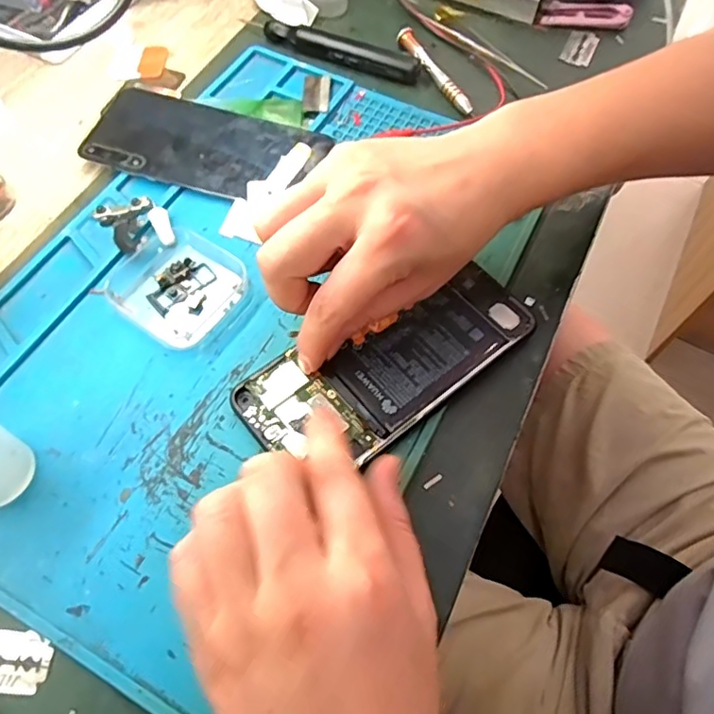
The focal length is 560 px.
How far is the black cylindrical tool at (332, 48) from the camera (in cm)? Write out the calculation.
Opposite edges: (264, 31), (419, 72)
Physical size parallel to the image plane: about 12.1 cm
Size in pixels = sqrt((419 - 264)^2 + (72 - 31)^2) = 160 px
Distance from the camera = focal length * physical size / size in pixels = 560 * 12.1 / 160 = 42.4 cm
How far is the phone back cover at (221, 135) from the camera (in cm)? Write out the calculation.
Opposite edges: (97, 120), (308, 172)
Physical size parallel to the image plane: about 14.4 cm
Size in pixels = sqrt((308 - 97)^2 + (172 - 120)^2) = 217 px
Distance from the camera = focal length * physical size / size in pixels = 560 * 14.4 / 217 = 37.2 cm
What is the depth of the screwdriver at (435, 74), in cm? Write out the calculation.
Opposite edges: (399, 30), (470, 116)
Physical size parallel to the image plane: about 8.2 cm
Size in pixels = sqrt((470 - 399)^2 + (116 - 30)^2) = 112 px
Distance from the camera = focal length * physical size / size in pixels = 560 * 8.2 / 112 = 41.0 cm
